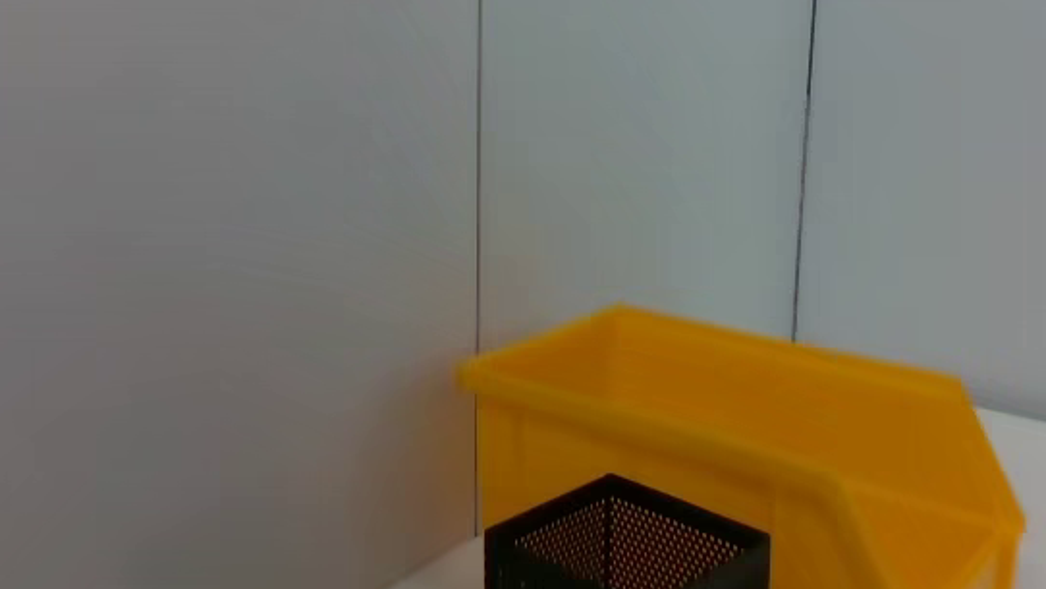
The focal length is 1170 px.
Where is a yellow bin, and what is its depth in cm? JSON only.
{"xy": [855, 458], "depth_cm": 56.3}
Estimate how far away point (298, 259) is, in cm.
51.5
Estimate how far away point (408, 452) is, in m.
0.59
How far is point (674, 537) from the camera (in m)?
0.43
